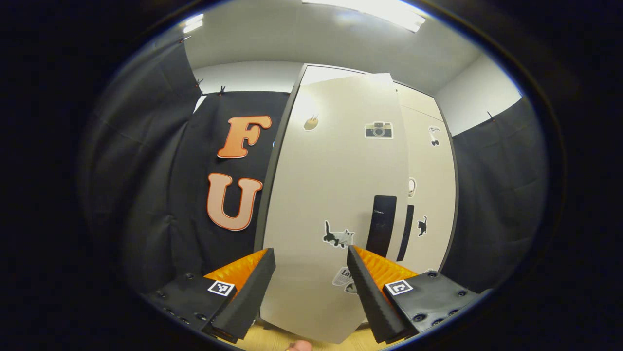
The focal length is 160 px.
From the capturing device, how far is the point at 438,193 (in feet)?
0.993

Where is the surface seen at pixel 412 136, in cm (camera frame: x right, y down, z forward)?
(28.1, -13.0, 34.7)

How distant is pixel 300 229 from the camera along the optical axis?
28.6 cm

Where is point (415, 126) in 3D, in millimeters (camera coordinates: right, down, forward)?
(308, -171, 357)

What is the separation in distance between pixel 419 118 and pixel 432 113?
0.351ft

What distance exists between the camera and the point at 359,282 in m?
0.091

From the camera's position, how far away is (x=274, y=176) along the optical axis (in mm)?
321

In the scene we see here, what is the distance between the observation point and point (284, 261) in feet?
0.891

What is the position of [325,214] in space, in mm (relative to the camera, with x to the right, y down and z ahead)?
(28, 76, 285)

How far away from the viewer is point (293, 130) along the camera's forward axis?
13.52 inches

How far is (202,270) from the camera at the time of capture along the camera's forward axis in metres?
0.661

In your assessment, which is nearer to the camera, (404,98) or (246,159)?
(404,98)

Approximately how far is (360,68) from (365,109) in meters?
1.850

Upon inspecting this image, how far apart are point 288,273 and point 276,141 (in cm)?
33.1

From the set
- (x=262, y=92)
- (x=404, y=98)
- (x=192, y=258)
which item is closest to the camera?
(x=404, y=98)

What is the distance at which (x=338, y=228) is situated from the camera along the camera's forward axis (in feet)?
0.896

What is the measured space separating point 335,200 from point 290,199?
0.288 ft

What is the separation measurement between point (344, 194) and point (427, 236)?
0.846 ft

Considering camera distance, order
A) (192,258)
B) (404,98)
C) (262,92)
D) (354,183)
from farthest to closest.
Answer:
(262,92)
(192,258)
(404,98)
(354,183)

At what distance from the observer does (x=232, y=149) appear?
76.9 cm

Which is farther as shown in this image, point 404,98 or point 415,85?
point 415,85

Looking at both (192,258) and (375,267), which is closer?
(375,267)

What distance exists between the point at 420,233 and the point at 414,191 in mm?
120
